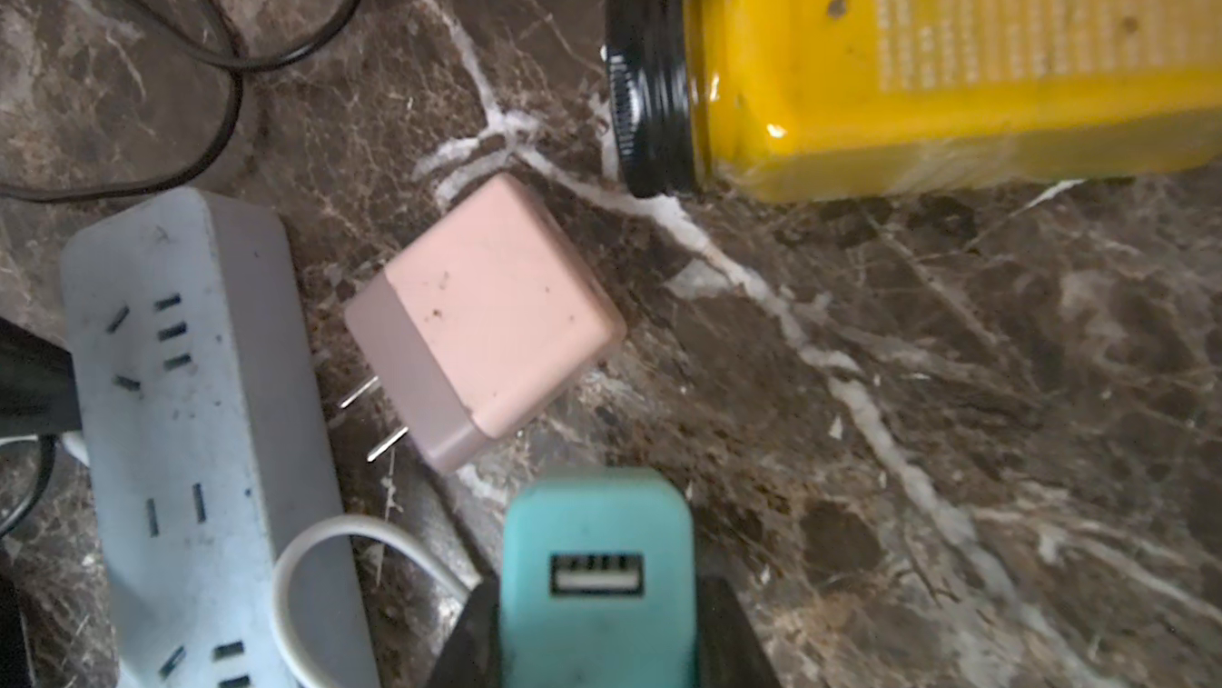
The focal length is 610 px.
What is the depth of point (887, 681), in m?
0.124
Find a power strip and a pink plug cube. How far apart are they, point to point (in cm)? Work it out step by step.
Power strip: at (214, 475), depth ~ 13.1 cm
Pink plug cube: at (480, 324), depth ~ 12.2 cm
Difference across the image ~ 6.6 cm
Depth difference = 13.1 - 12.2 = 0.9 cm
Distance = sqrt(difference across the image**2 + depth difference**2) = sqrt(6.6**2 + 0.9**2) = 6.7 cm
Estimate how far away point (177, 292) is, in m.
0.137
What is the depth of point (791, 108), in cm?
9.6
